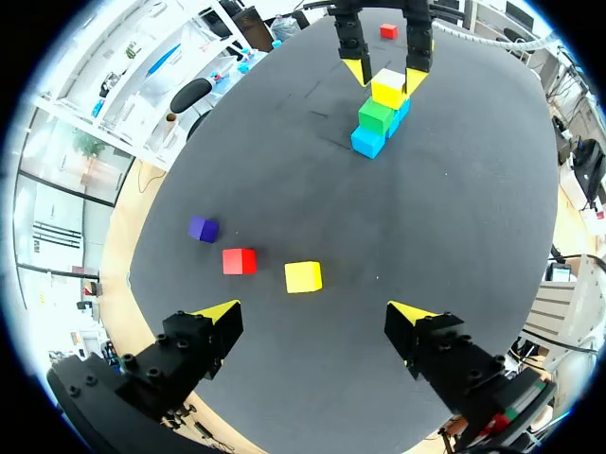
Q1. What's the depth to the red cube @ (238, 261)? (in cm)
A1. 21.8 centimetres

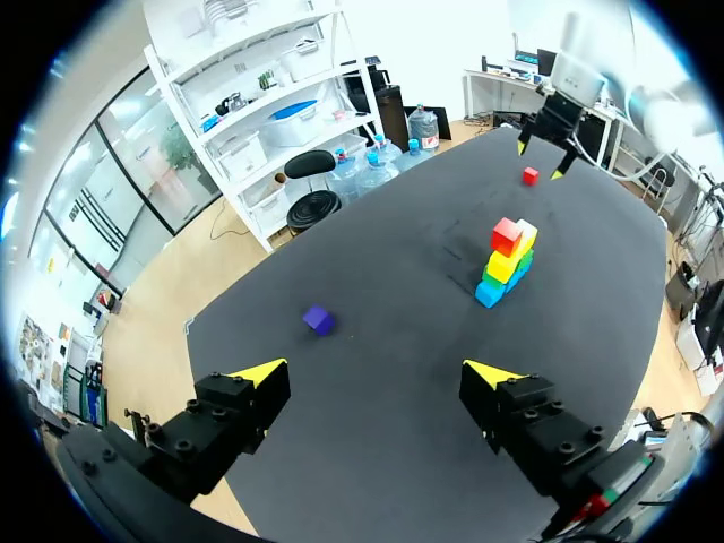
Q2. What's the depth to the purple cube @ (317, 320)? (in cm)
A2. 33.1 centimetres

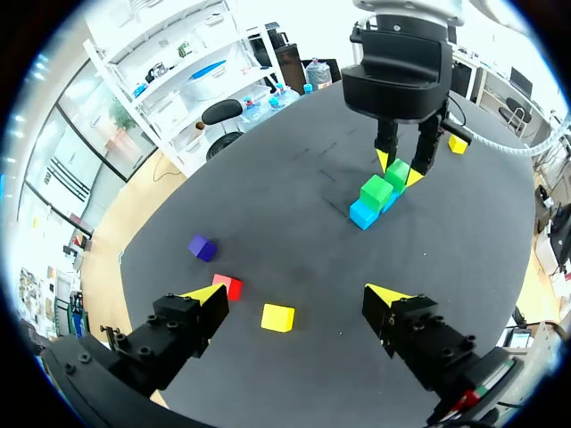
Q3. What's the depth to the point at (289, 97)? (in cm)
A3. 117.9 centimetres

